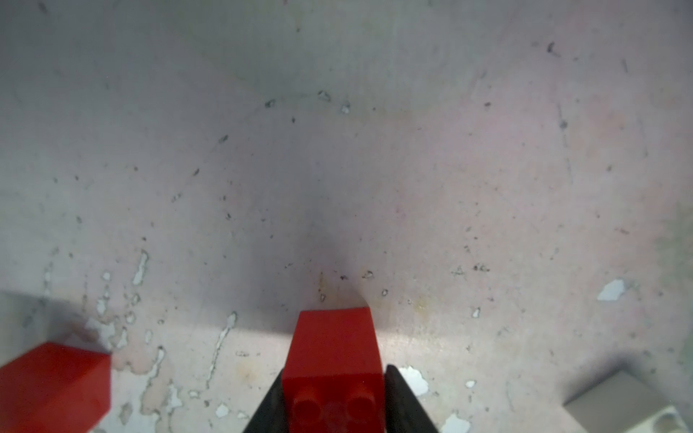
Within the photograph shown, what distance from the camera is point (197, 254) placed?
0.103 metres

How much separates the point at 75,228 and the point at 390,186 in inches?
5.17

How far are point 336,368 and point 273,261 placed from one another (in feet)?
0.159

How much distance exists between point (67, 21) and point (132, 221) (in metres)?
0.069

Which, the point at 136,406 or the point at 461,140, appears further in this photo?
the point at 136,406

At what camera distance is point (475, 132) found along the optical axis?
9.2cm

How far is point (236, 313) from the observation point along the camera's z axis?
0.356ft

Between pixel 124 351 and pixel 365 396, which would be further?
pixel 124 351

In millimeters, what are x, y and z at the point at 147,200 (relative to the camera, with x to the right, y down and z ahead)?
(-78, -12, 99)

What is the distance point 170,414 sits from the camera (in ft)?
0.393

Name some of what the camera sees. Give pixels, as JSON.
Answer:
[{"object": "small red lego brick", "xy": [334, 348]}]

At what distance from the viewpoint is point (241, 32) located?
0.284 feet

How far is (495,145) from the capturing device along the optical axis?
0.306 ft

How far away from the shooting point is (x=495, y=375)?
0.114 meters

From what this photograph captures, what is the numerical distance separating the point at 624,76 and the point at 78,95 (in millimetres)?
201

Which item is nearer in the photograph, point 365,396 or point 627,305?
point 365,396

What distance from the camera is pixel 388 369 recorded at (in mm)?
91

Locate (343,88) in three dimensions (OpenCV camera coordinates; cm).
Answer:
(0.2, -5.0, 9.0)
